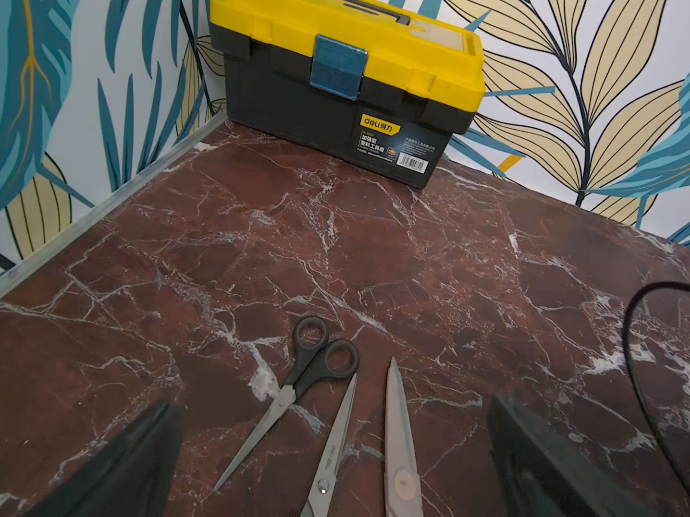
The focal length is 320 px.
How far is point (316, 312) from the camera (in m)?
0.313
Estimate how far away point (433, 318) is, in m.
0.337
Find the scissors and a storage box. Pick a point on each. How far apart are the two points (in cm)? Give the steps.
Scissors: pixel (313, 367), depth ~ 26.7 cm
Storage box: pixel (351, 76), depth ~ 40.2 cm
Offset in the image plane ~ 28.8 cm
Depth offset = 40.2 - 26.7 = 13.5 cm
Total distance = sqrt(offset in the image plane**2 + depth offset**2) = sqrt(28.8**2 + 13.5**2) = 31.8 cm
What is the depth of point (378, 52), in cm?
38.6
